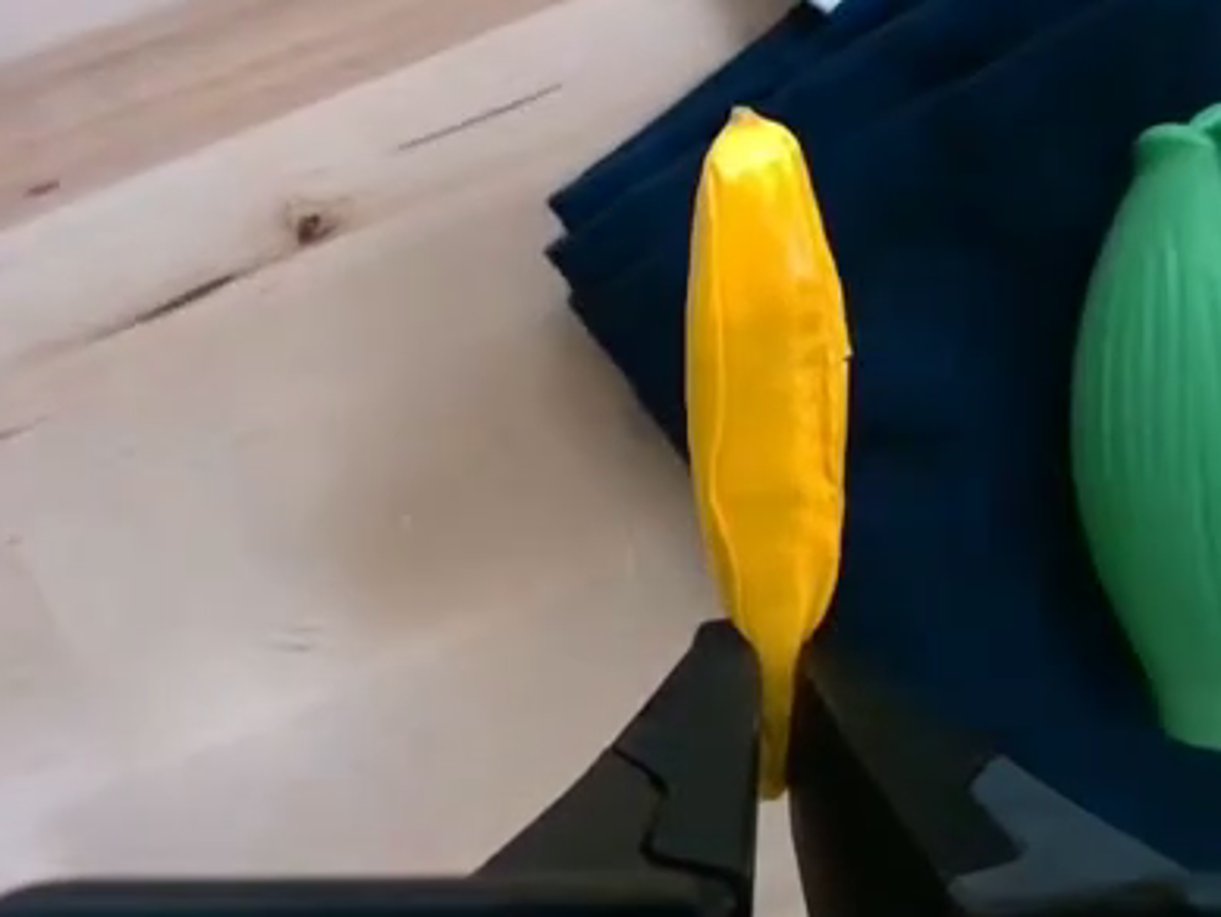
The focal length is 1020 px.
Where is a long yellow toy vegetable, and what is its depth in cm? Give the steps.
Position in the image: (767, 318)
Endpoints: (769, 124), (769, 796)
Span in the image = 796 - 124 = 672 px
Real span ≈ 6.3 cm
Distance from the camera = focal length * real span / span in the image = 1020 * 6.3 / 672 = 9.6 cm
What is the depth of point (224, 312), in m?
0.16
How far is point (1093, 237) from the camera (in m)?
0.15
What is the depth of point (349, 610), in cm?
16.6
